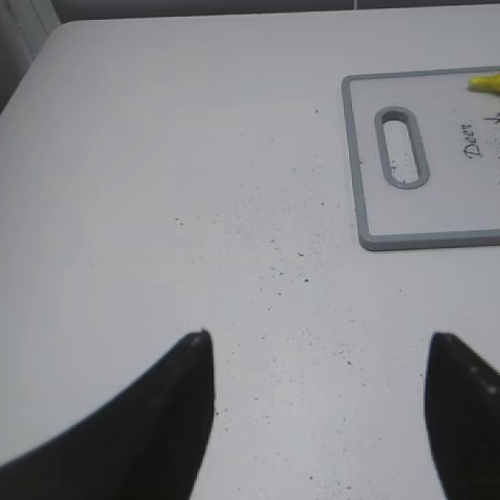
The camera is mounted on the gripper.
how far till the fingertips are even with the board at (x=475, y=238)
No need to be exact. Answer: 11 inches.
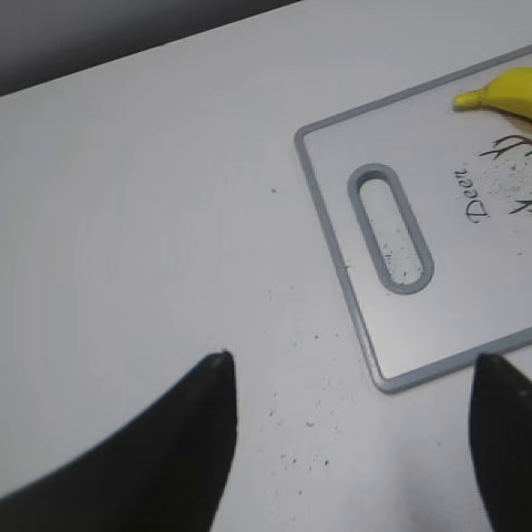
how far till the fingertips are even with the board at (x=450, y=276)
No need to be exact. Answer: 10 inches.
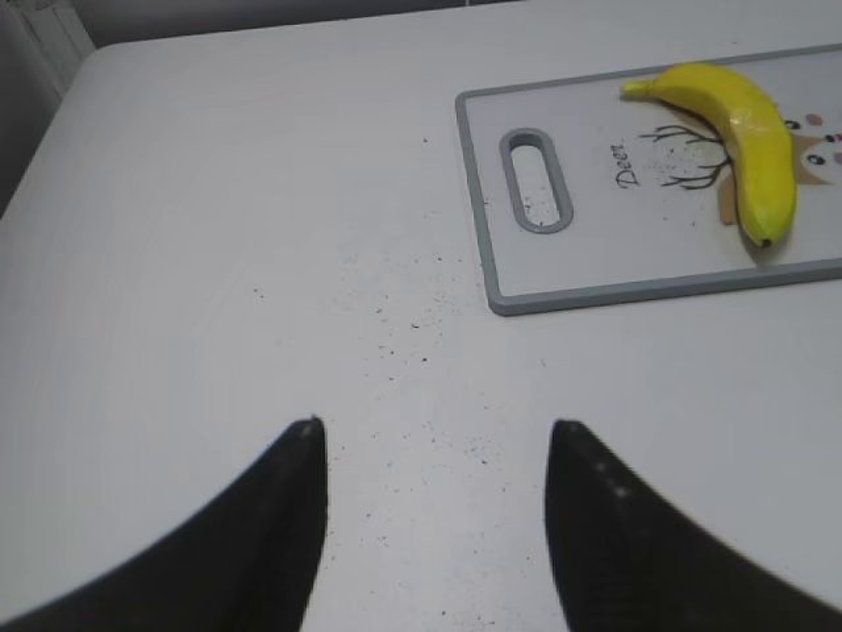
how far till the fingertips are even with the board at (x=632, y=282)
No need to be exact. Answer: 11 inches.
